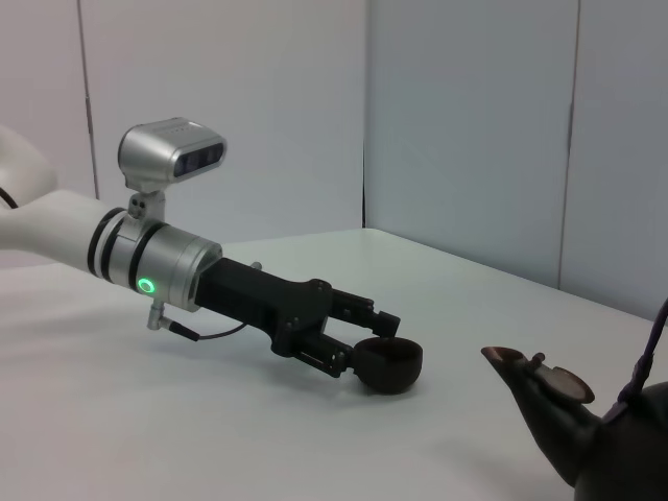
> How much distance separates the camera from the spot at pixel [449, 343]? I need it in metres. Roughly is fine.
Measured from the camera, the spot at pixel [449, 343] is 0.55 m away.
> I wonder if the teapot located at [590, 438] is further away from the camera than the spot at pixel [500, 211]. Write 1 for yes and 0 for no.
0
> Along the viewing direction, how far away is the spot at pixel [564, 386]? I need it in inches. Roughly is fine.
The spot at pixel [564, 386] sits 11 in from the camera.
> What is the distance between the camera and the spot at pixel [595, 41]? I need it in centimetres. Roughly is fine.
In this image, the depth of the spot at pixel [595, 41] is roughly 63 cm.
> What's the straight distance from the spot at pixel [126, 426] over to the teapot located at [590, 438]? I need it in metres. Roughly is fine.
The direct distance between the spot at pixel [126, 426] and the teapot located at [590, 438] works out to 0.28 m.
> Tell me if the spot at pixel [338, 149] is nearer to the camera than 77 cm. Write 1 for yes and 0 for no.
0
